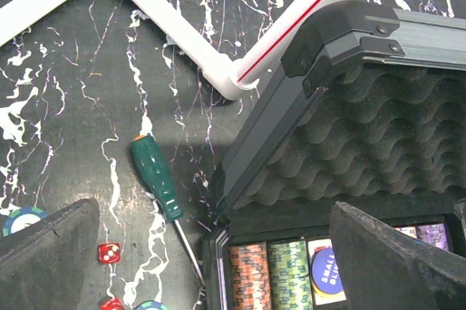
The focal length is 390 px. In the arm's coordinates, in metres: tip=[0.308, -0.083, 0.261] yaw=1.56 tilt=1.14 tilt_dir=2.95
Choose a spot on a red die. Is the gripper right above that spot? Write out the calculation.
Red die: at (109, 249)
Spot straight below the gripper: (121, 236)
Error right in the image: about -0.012 m
Error up in the image: about -0.013 m
Image right, in the arm's axes = (cos(yaw), sin(yaw)) = (cos(1.56), sin(1.56)) = (0.011, 1.000)
Image up, in the arm's axes = (-sin(yaw), cos(yaw)) = (-1.000, 0.011)
Move = error right * image right + error up * image up = -0.012 * (0.011, 1.000) + (-0.013) * (-1.000, 0.011) = (0.013, -0.012) m
Goal = tip + move = (0.308, -0.083) + (0.013, -0.012) = (0.321, -0.095) m
Distance to move = sqrt(0.013^2 + (-0.012)^2) = 0.018 m
Lined up (within 0.02 m)? 0.018 < 0.02, so yes
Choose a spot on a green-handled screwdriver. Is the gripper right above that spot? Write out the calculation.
Green-handled screwdriver: at (150, 159)
Spot straight below the gripper: (121, 236)
Error right in the image: about 0.019 m
Error up in the image: about 0.072 m
Image right, in the arm's axes = (cos(yaw), sin(yaw)) = (cos(1.56), sin(1.56)) = (0.011, 1.000)
Image up, in the arm's axes = (-sin(yaw), cos(yaw)) = (-1.000, 0.011)
Move = error right * image right + error up * image up = 0.019 * (0.011, 1.000) + 0.072 * (-1.000, 0.011) = (-0.072, 0.020) m
Goal = tip + move = (0.308, -0.083) + (-0.072, 0.020) = (0.236, -0.063) m
Distance to move = sqrt((-0.072)^2 + 0.020^2) = 0.075 m
Lined up (within 0.02 m)? 0.075 >= 0.02, so no
